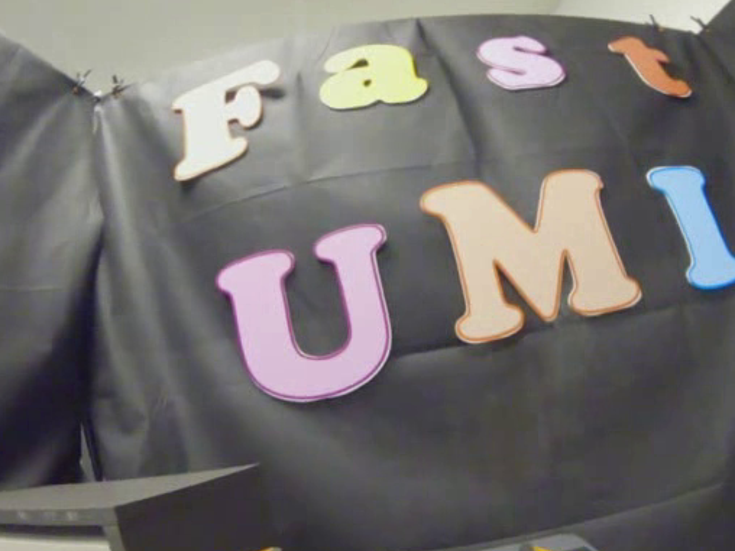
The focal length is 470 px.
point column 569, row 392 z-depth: 25.9 inches
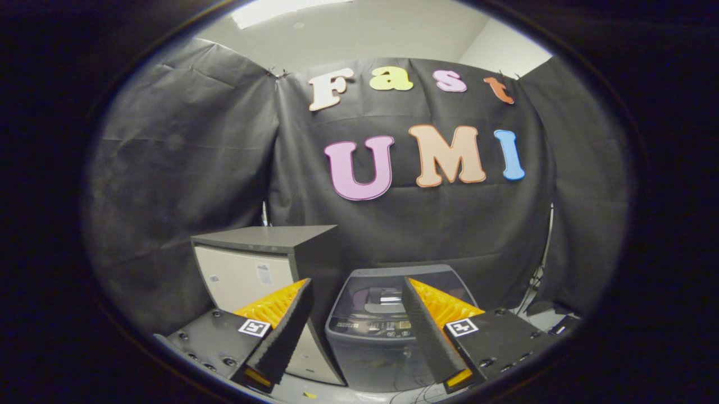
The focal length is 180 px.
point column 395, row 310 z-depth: 15.0 inches
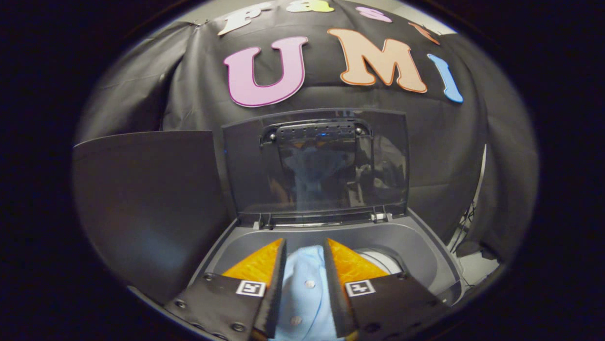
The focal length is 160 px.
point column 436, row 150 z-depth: 16.0 inches
